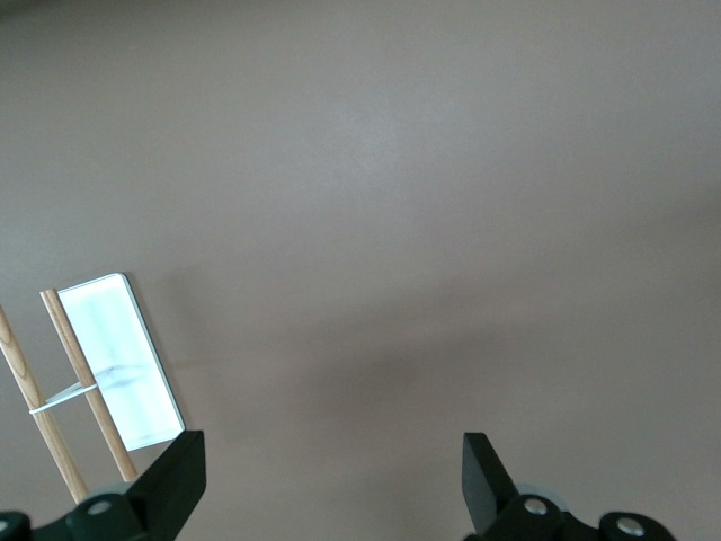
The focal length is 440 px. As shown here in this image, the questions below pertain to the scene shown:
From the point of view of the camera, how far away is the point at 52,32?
534 mm

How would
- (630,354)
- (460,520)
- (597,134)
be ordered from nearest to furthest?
(597,134) < (630,354) < (460,520)

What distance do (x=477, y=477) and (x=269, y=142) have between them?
0.490 meters

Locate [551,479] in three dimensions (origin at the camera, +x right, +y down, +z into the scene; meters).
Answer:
(0.253, 0.276, 0.585)

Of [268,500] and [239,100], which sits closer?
[239,100]

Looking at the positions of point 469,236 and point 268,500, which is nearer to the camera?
point 469,236

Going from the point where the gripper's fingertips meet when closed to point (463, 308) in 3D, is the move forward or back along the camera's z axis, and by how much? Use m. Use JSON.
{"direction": "forward", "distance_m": 0.392}

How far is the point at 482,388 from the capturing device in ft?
1.874

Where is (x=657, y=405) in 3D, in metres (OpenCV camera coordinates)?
(0.380, 0.168, 0.561)

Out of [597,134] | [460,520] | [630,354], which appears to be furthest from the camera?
[460,520]

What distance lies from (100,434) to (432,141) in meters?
0.604

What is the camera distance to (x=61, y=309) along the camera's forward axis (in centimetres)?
48.4

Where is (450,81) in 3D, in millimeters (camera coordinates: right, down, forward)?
(102, -230, 516)

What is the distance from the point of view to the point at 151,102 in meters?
0.540

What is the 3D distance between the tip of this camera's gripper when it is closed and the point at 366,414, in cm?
44.0

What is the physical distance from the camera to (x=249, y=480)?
2.004 feet

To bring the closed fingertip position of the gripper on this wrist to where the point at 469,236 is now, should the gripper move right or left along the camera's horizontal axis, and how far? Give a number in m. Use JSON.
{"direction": "right", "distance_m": 0.141}

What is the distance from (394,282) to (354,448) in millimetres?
236

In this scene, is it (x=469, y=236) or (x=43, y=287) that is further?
(x=43, y=287)

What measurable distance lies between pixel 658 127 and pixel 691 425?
1.248ft

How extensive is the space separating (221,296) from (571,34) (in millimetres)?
532

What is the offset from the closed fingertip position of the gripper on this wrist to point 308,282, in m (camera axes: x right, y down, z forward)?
(-0.062, -0.053, 0.399)

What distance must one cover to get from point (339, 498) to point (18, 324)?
505 mm

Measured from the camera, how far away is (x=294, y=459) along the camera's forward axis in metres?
0.602

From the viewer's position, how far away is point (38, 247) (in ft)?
1.894

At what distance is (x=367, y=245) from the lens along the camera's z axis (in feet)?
1.809

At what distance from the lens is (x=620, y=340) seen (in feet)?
1.808
